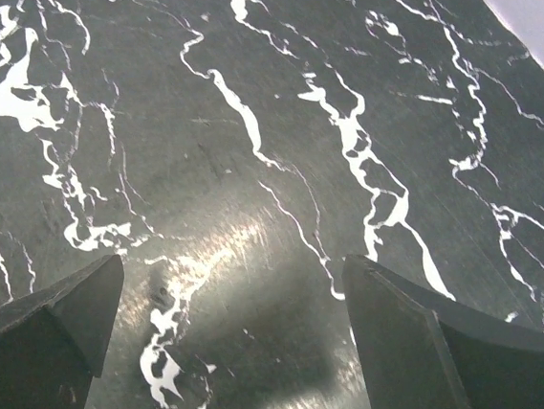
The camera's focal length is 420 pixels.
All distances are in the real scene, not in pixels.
Measure how far the point at (138, 22) and the point at (206, 249) are from each other.
12.6 centimeters
Compute the norm of the vector from the point at (521, 165) to the point at (500, 121).
2.5 centimeters
Find the real distance, not the image one, between the point at (158, 276) and the point at (490, 47).
20.9 centimeters
Would you say the point at (521, 165) or the point at (158, 276) is farther from the camera?
The point at (521, 165)
Pick the nearer of the point at (136, 396) and the point at (138, 22).
The point at (136, 396)
Depth estimate for the point at (206, 249), please.
19.3 centimeters
Depth of the point at (490, 47) from the viewer?
23.1 centimeters
